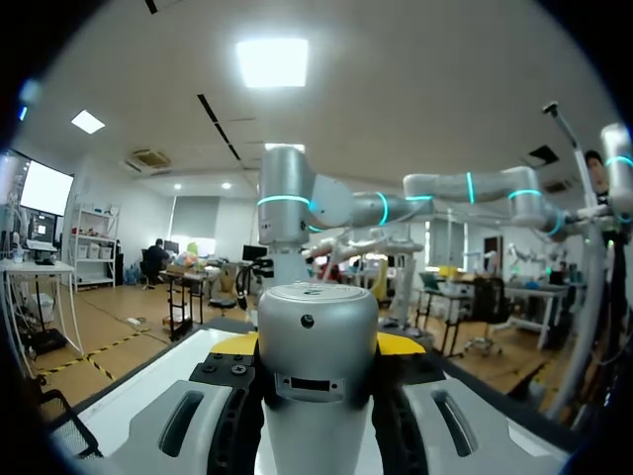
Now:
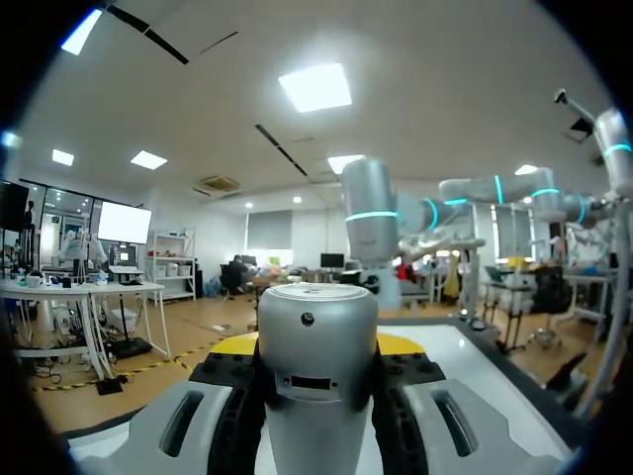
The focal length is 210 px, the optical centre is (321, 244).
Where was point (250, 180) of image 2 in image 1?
[183, 158]
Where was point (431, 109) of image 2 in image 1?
[388, 107]
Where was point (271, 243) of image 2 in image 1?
[195, 230]
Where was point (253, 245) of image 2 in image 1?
[177, 231]
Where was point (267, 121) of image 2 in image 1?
[211, 92]
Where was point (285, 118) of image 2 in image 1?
[230, 91]
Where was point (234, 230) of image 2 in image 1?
[161, 212]
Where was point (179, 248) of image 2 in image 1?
[102, 227]
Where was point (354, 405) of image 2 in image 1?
on the gripper
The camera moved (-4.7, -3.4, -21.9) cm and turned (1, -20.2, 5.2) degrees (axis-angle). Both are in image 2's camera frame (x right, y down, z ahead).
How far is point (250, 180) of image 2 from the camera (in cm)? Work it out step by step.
Match in image 1: (183, 158)
Lens distortion: too large to triangulate
Depth ≈ 398.0 cm
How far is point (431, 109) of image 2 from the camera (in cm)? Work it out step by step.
Match in image 1: (388, 107)
Lens distortion: too large to triangulate
Depth ≈ 176.7 cm
